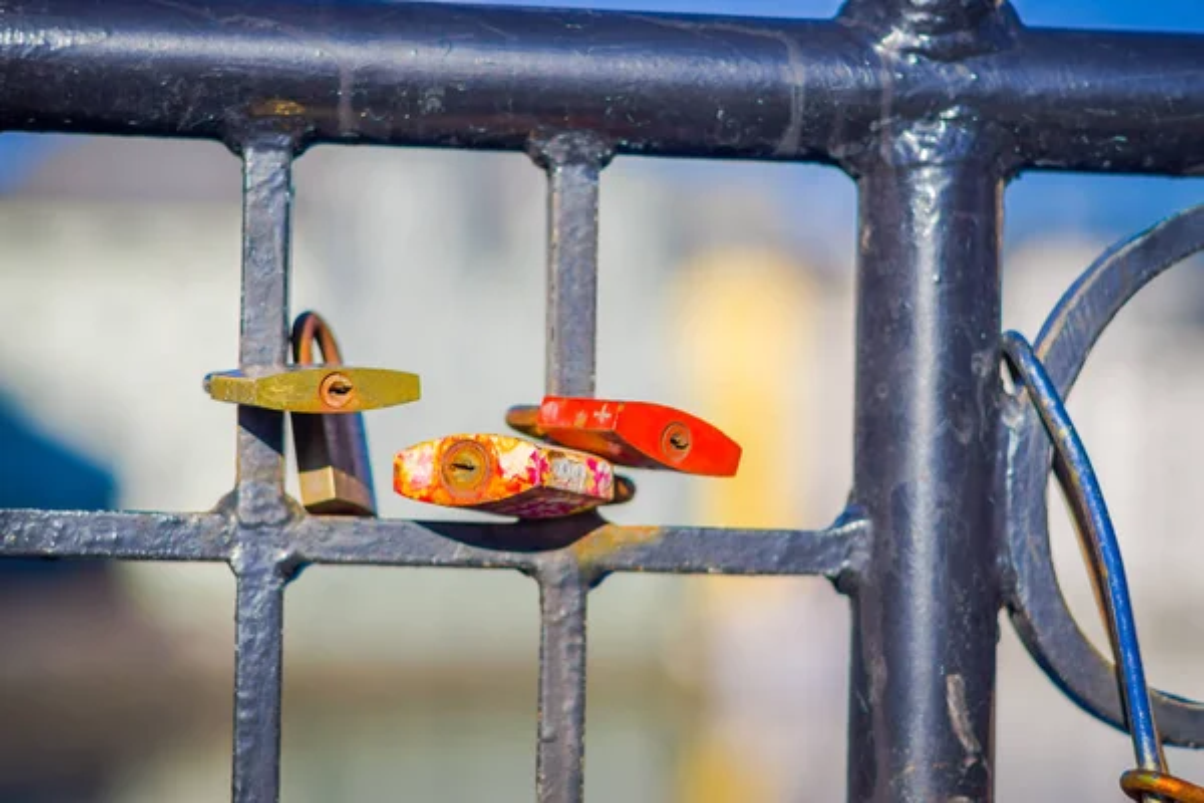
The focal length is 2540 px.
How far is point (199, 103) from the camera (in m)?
0.577
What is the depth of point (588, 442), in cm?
56.9
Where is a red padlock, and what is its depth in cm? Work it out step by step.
Position in the image: (631, 434)
Endpoints: (508, 412), (739, 454)
Apparent span = √((739 − 508)² + (454 − 412)²) = 235 px
True span ≈ 5.2 cm
Depth = focal length × true span ÷ apparent span = 2540 × 5.2 ÷ 235 = 56.2 cm
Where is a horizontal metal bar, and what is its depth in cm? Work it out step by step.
Position in the image: (584, 549)
Endpoints: (291, 541), (857, 553)
Apparent span = √((857 − 291)² + (553 − 541)²) = 566 px
True span ≈ 13.0 cm
Depth = focal length × true span ÷ apparent span = 2540 × 13.0 ÷ 566 = 58.3 cm
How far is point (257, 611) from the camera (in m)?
0.570
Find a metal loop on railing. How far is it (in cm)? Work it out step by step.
Position in the image: (1092, 549)
Endpoints: (1020, 336), (1164, 769)
Apparent span = √((1164 − 1020)² + (769 − 336)²) = 456 px
True span ≈ 10.5 cm
Depth = focal length × true span ÷ apparent span = 2540 × 10.5 ÷ 456 = 58.5 cm
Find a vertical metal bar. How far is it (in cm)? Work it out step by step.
Position in the image: (263, 316)
Endpoints: (255, 520), (267, 139)
Apparent span = √((267 − 255)² + (520 − 139)²) = 381 px
True span ≈ 8.7 cm
Depth = focal length × true span ÷ apparent span = 2540 × 8.7 ÷ 381 = 58.0 cm
